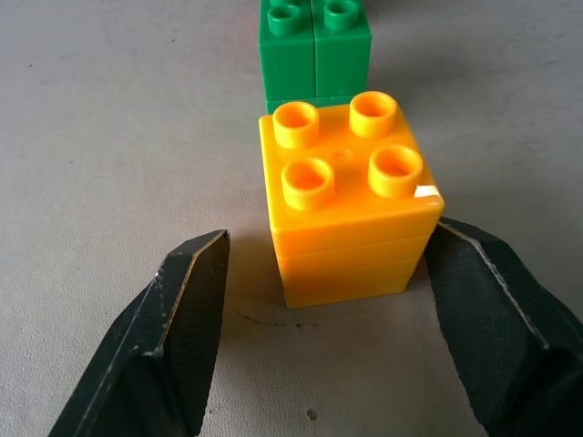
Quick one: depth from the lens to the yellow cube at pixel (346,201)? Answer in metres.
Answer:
0.071
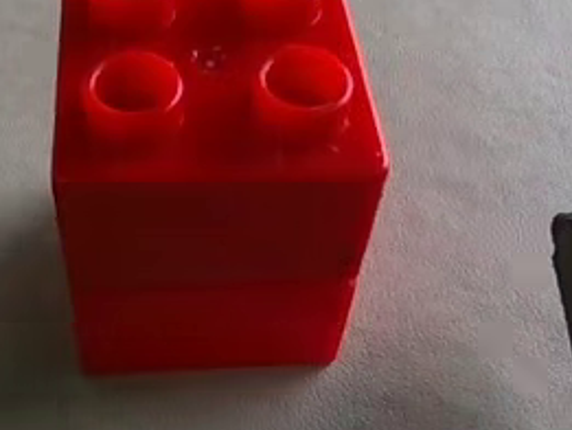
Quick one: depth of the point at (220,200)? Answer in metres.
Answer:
0.085
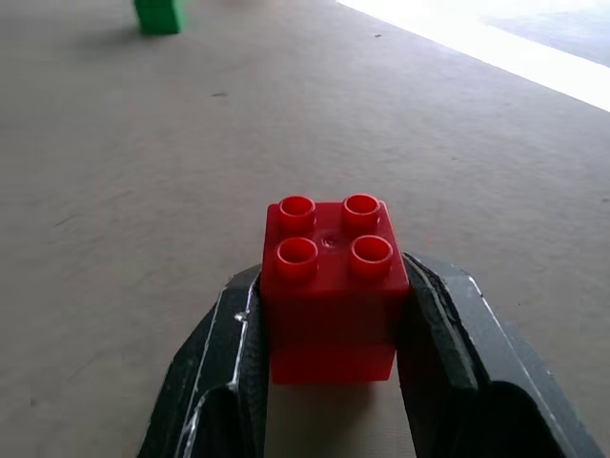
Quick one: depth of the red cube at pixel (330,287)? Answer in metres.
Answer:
0.076
